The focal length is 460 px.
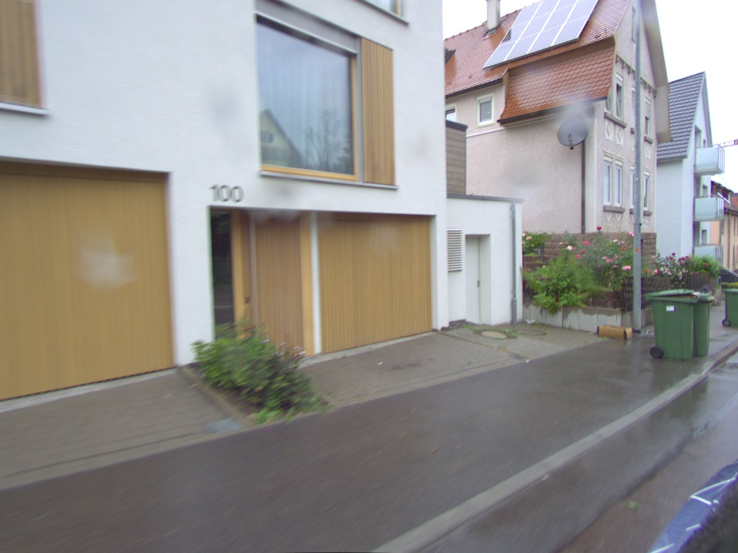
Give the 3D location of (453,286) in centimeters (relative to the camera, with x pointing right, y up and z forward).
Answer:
(184, -20, 1018)

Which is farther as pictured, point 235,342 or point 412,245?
point 412,245

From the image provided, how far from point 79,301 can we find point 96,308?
0.19 metres

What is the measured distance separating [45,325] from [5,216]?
1103mm

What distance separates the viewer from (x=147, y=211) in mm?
5137

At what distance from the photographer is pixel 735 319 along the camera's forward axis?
45.9 feet

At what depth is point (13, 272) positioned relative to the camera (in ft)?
14.1

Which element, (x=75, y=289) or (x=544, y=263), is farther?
(x=544, y=263)

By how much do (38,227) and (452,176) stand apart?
30.3 feet

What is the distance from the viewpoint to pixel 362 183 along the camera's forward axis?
24.4 feet

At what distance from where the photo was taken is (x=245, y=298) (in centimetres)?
650

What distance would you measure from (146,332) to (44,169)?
195 cm

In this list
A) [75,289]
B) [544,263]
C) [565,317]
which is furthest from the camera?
[544,263]

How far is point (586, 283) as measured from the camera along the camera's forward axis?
12.1m

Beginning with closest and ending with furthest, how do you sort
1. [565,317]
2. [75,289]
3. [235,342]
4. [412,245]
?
[75,289]
[235,342]
[412,245]
[565,317]

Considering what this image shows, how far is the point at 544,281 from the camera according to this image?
12489mm

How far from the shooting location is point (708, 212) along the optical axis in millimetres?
27697

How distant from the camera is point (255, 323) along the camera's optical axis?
556 cm

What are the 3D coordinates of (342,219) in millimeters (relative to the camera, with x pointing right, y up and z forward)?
(-465, 921, 7694)

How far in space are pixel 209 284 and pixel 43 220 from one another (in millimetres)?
1848

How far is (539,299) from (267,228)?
8.01 m

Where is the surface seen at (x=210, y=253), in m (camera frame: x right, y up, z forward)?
(-1.97, 0.28, 5.54)

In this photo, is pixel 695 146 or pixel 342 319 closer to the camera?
pixel 342 319
